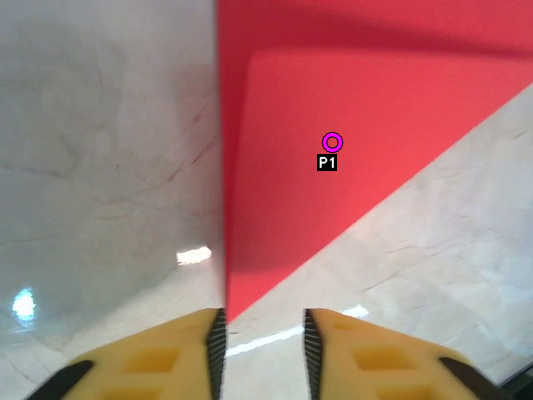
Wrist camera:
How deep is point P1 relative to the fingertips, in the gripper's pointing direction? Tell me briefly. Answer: Close to 0.048 metres.
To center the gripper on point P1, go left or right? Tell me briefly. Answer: Right, no doubt.
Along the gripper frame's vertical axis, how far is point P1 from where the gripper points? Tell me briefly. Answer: Approximately 0.039 metres up.
